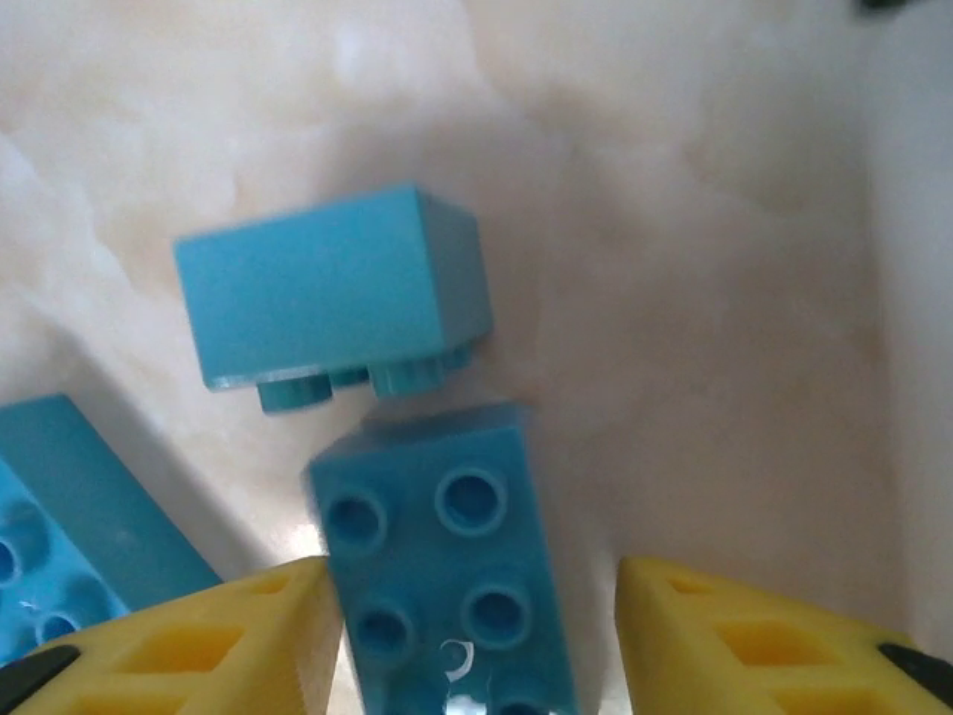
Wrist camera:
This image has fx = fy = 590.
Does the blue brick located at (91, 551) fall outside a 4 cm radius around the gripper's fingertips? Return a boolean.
true
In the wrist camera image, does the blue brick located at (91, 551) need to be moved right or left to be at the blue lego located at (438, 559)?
right
